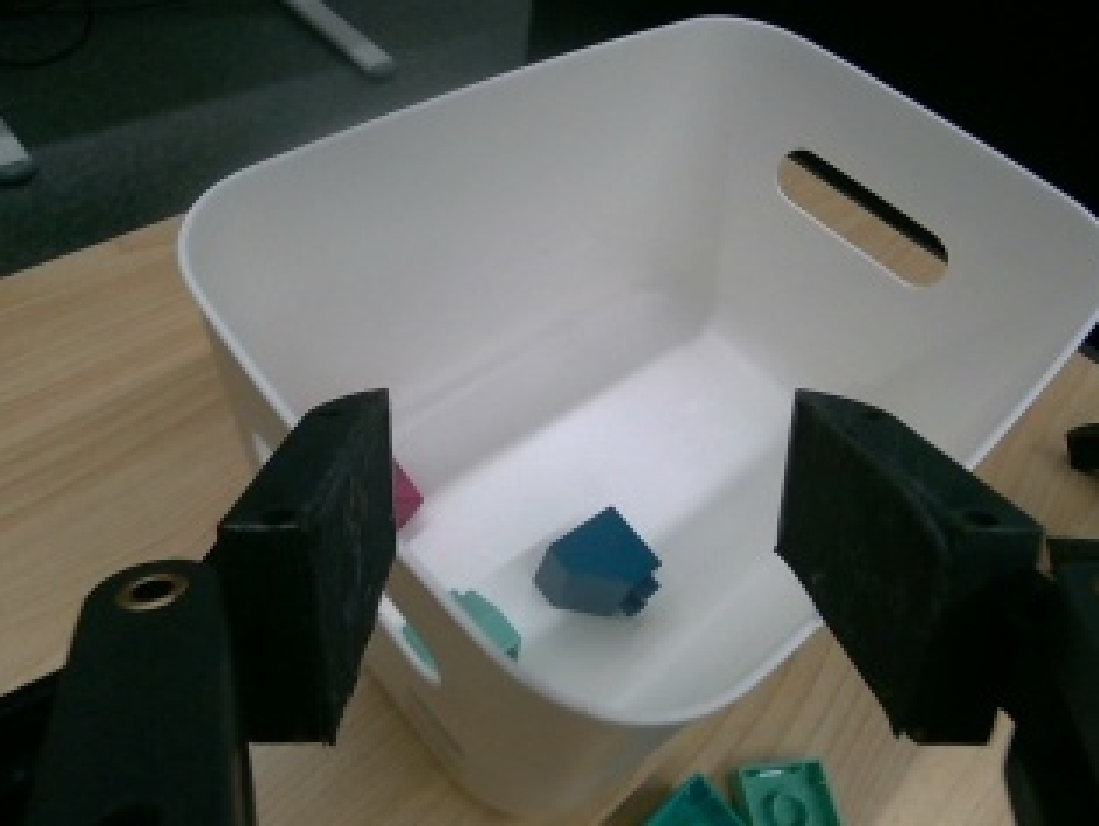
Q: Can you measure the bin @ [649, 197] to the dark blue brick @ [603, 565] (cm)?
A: 17.7 cm
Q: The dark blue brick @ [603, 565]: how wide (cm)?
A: 4.1 cm
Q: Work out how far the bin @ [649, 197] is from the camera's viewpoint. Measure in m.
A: 0.354 m
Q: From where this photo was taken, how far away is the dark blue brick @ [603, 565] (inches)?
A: 10.7 in
